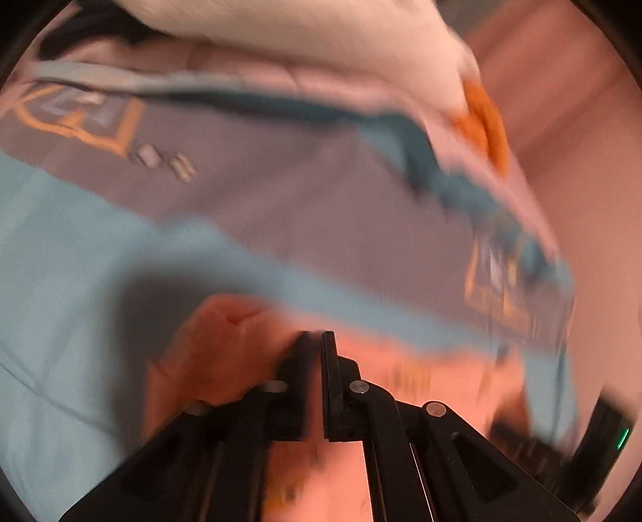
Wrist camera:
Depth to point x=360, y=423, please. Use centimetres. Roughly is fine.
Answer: Roughly 7 centimetres.
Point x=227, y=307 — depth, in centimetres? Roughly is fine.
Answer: Roughly 11 centimetres.
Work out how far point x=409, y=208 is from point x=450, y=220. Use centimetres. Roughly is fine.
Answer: Roughly 8 centimetres.
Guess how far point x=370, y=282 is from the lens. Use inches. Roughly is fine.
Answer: Roughly 7 inches.
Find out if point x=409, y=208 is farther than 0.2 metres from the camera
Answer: Yes.
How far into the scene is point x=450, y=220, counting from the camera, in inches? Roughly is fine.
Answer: Roughly 11 inches.
